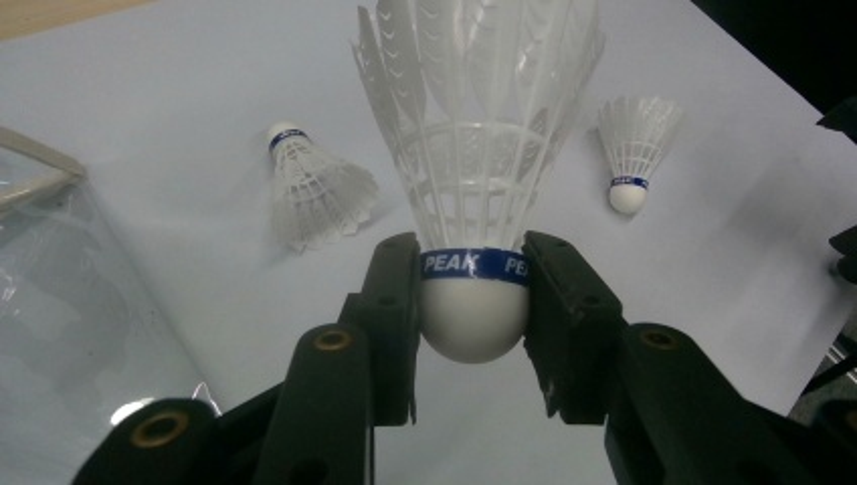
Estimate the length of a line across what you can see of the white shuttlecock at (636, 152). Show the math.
Real span ≈ 4.6 cm
Endpoints: (600, 136), (659, 162)
Span in pixels = √((659 - 600)² + (162 - 136)²) = 64 px
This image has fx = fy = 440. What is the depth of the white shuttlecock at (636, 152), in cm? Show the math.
Depth = focal length · real span / span in pixels = 440 · 4.6 / 64 = 31.6 cm
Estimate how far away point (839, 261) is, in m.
0.349
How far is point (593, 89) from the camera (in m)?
0.379
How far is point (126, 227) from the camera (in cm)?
24.5
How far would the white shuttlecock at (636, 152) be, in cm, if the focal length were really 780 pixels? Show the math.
Depth = focal length · real span / span in pixels = 780 · 4.6 / 64 = 56.1 cm
